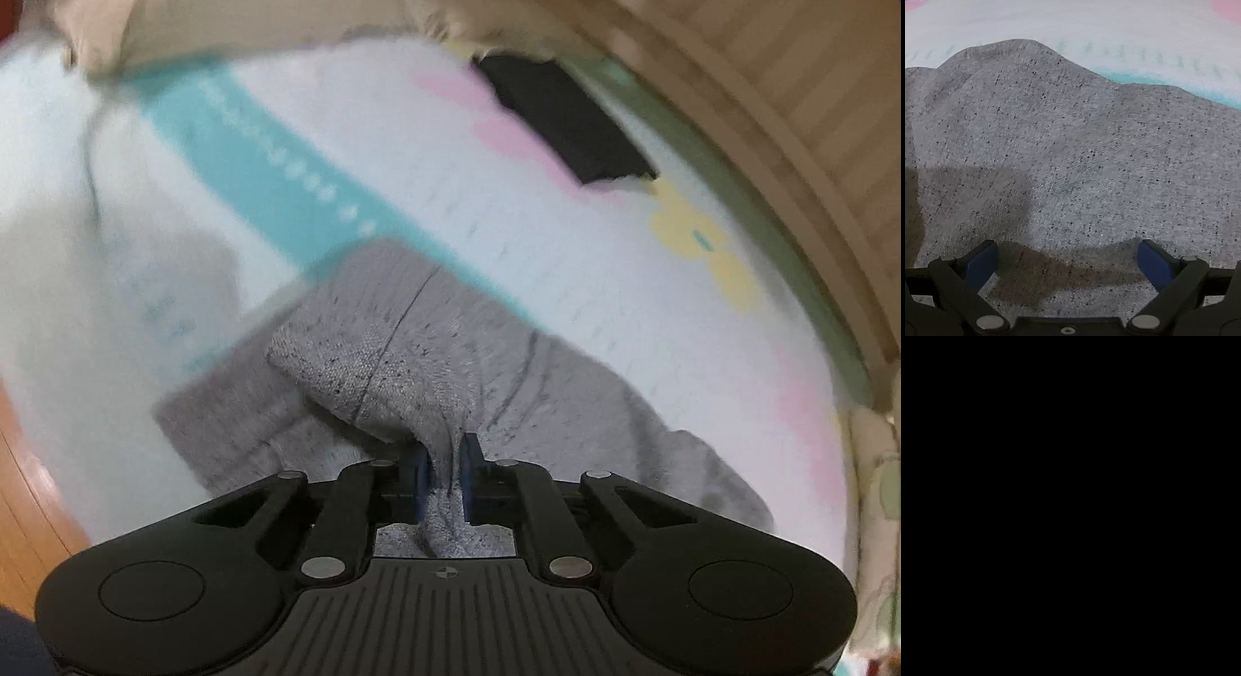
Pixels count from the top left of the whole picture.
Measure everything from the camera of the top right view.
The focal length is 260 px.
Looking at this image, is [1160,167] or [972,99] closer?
[1160,167]

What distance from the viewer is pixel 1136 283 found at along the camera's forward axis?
127mm

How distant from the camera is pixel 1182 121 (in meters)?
0.164

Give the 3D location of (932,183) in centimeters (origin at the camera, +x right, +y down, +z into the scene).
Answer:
(-9.3, 0.9, 15.8)

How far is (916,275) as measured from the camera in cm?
7.8

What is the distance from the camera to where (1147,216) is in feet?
0.457

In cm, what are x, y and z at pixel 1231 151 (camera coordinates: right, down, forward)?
(10.8, -1.3, 15.8)

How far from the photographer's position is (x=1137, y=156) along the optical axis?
0.156 meters

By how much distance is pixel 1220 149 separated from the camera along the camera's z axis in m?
0.156

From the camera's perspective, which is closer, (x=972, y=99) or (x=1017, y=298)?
(x=1017, y=298)

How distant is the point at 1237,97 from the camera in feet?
0.756

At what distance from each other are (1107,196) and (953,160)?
4.22 inches

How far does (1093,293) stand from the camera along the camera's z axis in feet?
0.420

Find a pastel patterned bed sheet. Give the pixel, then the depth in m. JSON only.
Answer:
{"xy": [1084, 11], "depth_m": 0.305}

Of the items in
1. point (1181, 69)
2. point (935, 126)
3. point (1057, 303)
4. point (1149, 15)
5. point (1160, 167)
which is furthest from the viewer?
point (1149, 15)

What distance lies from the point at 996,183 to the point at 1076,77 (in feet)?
0.334

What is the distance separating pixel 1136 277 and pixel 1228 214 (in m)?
0.067

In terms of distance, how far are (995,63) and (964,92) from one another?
35 mm
